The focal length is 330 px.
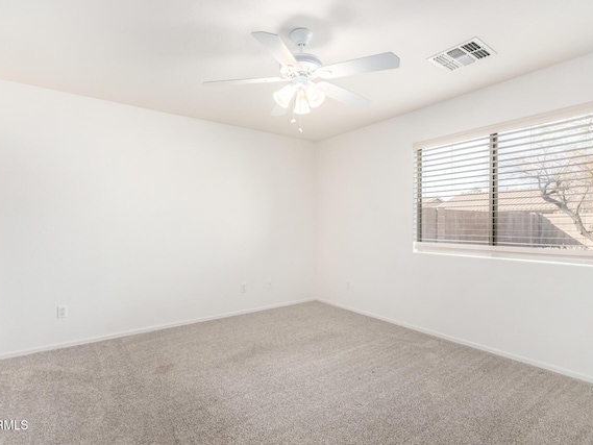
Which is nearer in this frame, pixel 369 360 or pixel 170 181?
pixel 369 360

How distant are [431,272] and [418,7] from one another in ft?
8.59

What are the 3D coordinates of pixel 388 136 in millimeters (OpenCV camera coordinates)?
(1148, -1086, 4144)

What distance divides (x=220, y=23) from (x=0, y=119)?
2352 millimetres

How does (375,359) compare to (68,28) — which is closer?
(68,28)

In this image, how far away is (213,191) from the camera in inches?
166

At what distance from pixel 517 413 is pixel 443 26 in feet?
8.44

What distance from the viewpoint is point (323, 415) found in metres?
2.12

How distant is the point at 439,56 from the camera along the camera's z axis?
256 centimetres

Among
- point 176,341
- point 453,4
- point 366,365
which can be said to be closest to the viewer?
point 453,4

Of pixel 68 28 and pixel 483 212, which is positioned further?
pixel 483 212

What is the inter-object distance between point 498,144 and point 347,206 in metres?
2.01

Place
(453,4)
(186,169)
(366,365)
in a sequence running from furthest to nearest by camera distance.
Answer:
(186,169) → (366,365) → (453,4)

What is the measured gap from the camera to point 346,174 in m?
4.74

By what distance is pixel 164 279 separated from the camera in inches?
151

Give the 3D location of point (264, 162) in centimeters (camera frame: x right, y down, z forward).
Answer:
(-47, -87, 470)

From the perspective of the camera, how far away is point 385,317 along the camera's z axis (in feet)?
13.7

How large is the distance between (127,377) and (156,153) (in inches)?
93.5

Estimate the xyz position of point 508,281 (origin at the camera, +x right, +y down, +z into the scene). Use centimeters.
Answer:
(193, 54, 305)

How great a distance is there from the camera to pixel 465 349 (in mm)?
3221

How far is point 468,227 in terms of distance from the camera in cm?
352

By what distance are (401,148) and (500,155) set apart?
3.53 ft

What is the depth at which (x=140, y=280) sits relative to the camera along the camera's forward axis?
12.0 feet
